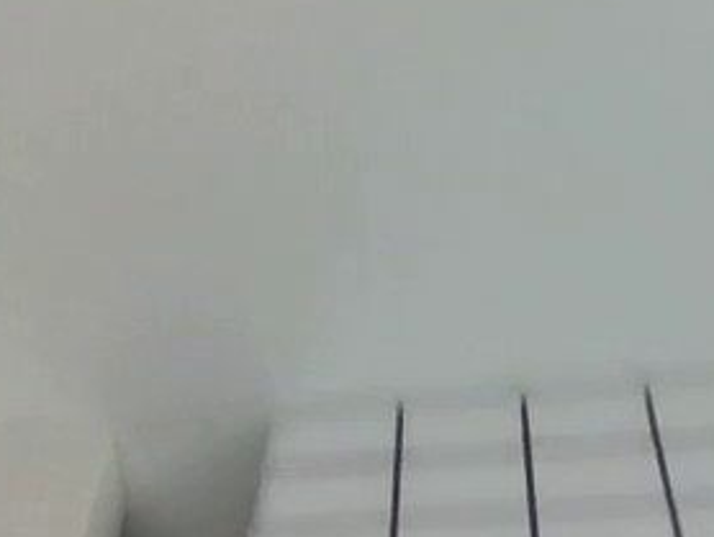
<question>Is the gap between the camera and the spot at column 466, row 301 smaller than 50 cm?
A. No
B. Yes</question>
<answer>A</answer>
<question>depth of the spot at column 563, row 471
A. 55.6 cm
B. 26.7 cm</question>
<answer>A</answer>
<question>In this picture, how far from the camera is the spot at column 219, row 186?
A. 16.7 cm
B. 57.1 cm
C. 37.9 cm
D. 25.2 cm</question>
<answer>B</answer>
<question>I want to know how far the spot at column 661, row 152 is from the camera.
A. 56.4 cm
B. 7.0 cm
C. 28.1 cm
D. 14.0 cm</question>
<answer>A</answer>
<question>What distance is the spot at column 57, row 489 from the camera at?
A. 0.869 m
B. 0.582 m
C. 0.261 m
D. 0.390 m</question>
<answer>B</answer>
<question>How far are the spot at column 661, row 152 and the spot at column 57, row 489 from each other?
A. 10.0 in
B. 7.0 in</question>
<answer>A</answer>
